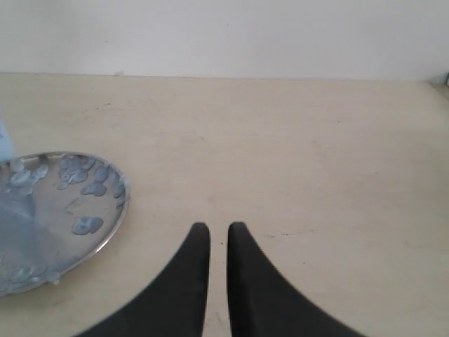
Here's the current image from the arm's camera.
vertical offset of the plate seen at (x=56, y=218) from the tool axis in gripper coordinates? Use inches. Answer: 4.7 down
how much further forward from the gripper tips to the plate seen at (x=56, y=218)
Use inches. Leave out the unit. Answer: 8.7
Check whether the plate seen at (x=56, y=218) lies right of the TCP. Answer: No.
